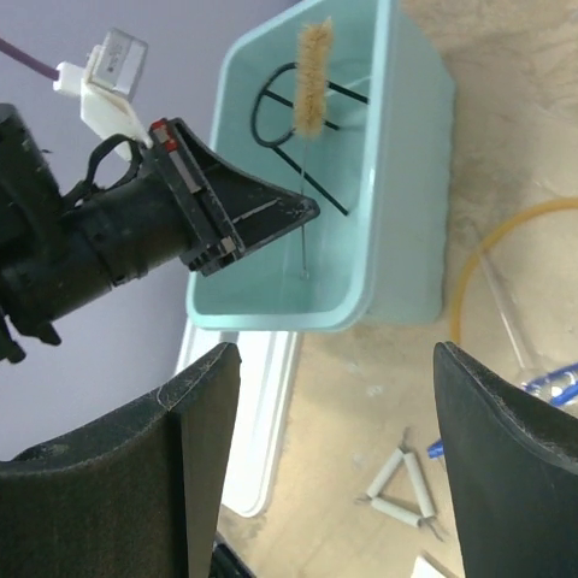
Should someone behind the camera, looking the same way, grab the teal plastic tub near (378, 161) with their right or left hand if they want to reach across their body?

left

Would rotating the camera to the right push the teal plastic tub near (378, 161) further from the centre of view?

no

